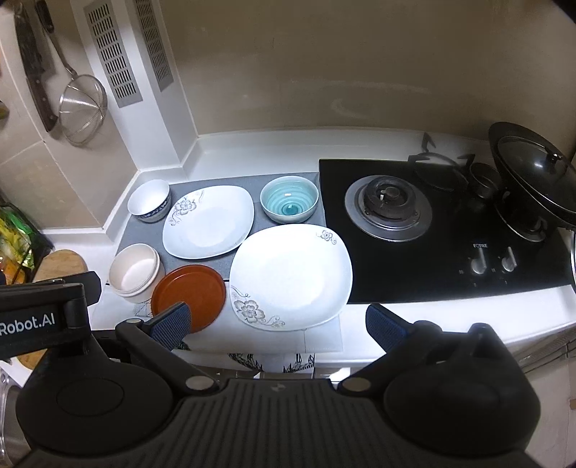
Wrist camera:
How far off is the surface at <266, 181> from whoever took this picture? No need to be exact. 65 cm
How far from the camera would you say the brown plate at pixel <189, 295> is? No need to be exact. 47 cm
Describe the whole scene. A kitchen counter holds several plates and bowls on a gray mat, with a black gas stove to the right. A strainer and another utensil hang on the wall at the left, and a dark lid sits at the right edge. Black gripper parts fill the bottom of the view.
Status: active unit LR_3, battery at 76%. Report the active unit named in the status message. The active unit is LR_3.
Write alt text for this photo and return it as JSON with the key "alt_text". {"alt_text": "View over a black gripper of a kitchen counter with plates and bowls on a gray mat beside a black gas stove"}
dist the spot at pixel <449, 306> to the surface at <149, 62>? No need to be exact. 81 cm
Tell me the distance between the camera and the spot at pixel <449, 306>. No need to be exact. 41 cm
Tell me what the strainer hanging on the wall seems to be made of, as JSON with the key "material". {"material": "metal"}
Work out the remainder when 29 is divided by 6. The remainder is 5.
